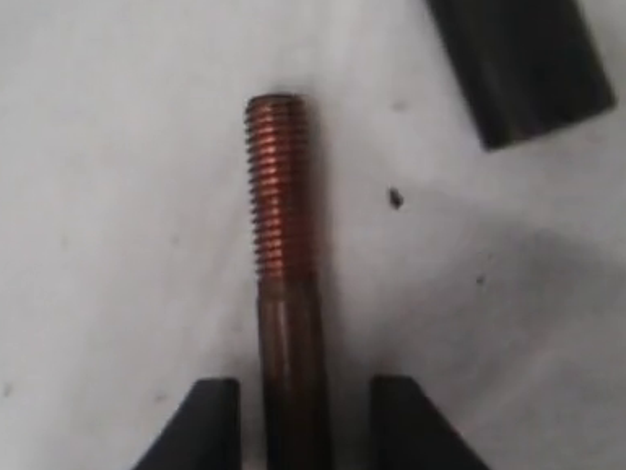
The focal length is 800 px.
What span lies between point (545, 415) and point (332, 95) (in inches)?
2.40

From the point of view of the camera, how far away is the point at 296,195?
11.9cm

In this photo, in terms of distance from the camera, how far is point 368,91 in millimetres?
126

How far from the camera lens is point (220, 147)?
131mm

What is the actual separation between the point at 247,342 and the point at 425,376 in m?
0.030

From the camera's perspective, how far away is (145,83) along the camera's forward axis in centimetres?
13.2

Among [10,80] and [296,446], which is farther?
[10,80]

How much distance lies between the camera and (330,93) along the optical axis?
0.127 metres

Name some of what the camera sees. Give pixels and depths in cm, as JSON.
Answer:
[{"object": "bolt", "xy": [282, 238], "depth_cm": 11.8}]

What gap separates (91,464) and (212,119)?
6.5 centimetres

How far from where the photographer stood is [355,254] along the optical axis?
13.0cm

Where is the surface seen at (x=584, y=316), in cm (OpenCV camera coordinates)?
(4.2, 1.3, 12.6)

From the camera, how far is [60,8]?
0.132 m

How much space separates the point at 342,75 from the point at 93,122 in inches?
1.68

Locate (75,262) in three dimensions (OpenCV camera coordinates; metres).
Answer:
(-0.041, 0.005, 0.138)

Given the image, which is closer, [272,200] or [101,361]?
[272,200]

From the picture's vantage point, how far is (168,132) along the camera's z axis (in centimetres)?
13.2
